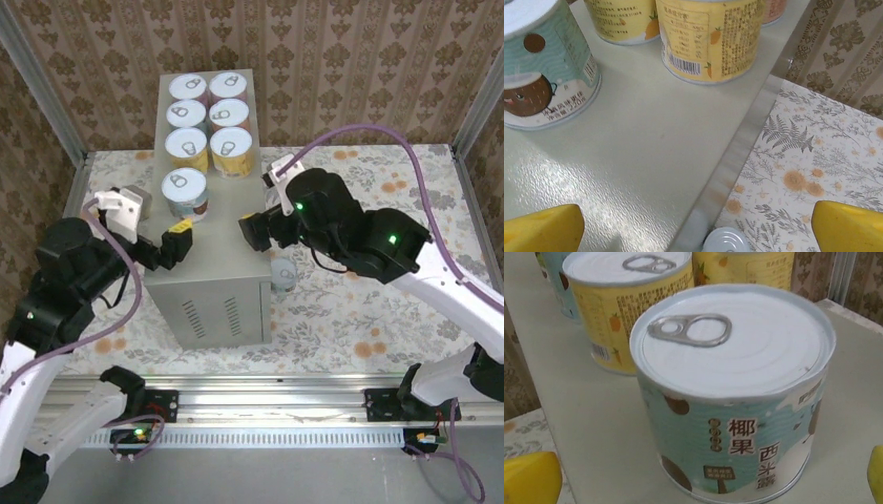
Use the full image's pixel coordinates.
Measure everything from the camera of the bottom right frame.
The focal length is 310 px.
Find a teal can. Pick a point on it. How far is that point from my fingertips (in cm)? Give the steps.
Where the fingertips would meet: at (714, 463), depth ~ 9.4 cm
Teal can: at (733, 398), depth ~ 8.9 cm
Ahead = object depth - fingertip depth = 8.9 - 9.4 = -0.5 cm
Right of the fingertips ~ 0.5 cm
Down from the fingertips ~ -2.1 cm
Distance = sqrt(ahead**2 + right**2 + down**2) = sqrt((-0.5)**2 + 0.5**2 + (-2.1)**2) = 2.2 cm
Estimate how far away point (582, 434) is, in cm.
15.5
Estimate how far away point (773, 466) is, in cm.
11.2
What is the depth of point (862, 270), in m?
0.906
